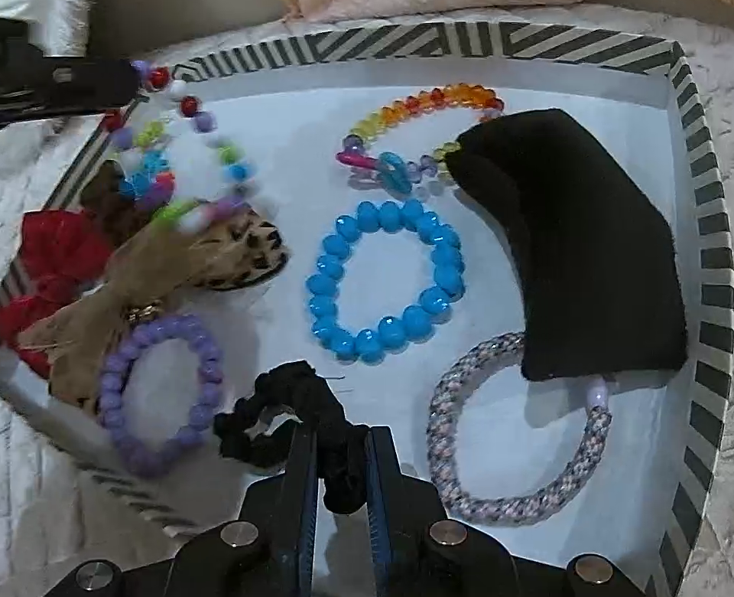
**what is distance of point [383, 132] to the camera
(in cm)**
21.3 centimeters.

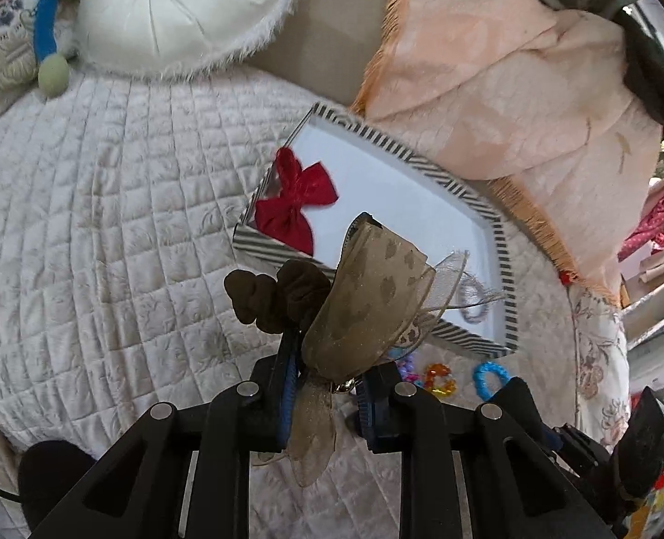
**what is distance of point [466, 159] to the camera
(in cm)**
42.2 centimeters.

